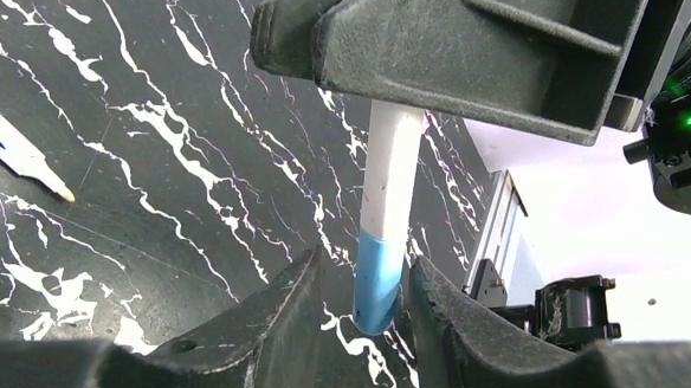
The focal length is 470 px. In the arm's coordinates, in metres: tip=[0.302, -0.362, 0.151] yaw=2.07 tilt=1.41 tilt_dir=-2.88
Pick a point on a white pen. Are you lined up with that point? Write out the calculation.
White pen: pixel (21, 156)
Going straight down, the gripper lands at: (136, 310)
Error right in the image ~ -0.066 m
Error up in the image ~ 0.052 m
Image right, in the arm's axes = (cos(yaw), sin(yaw)) = (cos(2.07), sin(2.07)) = (-0.479, 0.878)
Image up, in the arm's axes = (-sin(yaw), cos(yaw)) = (-0.878, -0.479)
Move = error right * image right + error up * image up = -0.066 * (-0.479, 0.878) + 0.052 * (-0.878, -0.479) = (-0.014, -0.083) m
New position = tip + move = (0.302, -0.362) + (-0.014, -0.083) = (0.288, -0.445) m
Length of the move = sqrt((-0.014)**2 + (-0.083)**2) = 0.084 m
Lined up (within 0.02 m)? 0.084 >= 0.02, so no
